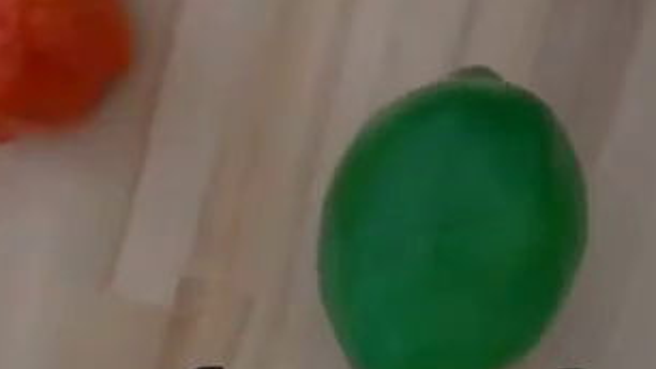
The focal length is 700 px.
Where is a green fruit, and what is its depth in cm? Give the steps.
Position in the image: (457, 232)
Endpoints: (395, 101), (506, 368)
Apparent size = √((506 − 395)² + (368 − 101)²) = 289 px
True size ≈ 7.3 cm
Distance from the camera = focal length × true size / apparent size = 700 × 7.3 / 289 = 17.7 cm
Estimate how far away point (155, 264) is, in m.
0.232
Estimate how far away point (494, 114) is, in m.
0.169
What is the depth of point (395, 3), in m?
0.218
